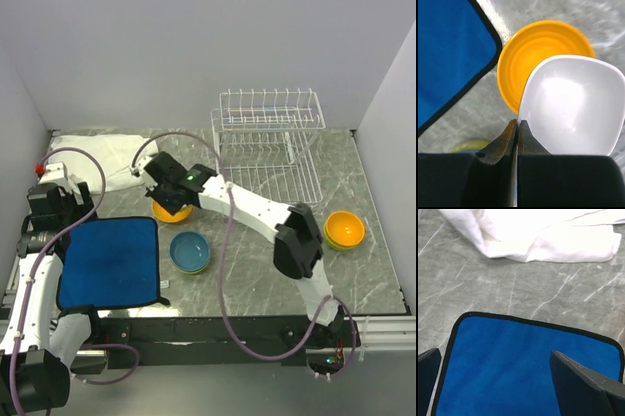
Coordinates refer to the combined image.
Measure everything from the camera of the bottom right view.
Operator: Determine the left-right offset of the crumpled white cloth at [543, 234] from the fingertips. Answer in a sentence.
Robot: I'd say 2.7 in to the right.
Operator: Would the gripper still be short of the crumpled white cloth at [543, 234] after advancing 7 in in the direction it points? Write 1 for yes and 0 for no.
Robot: 1
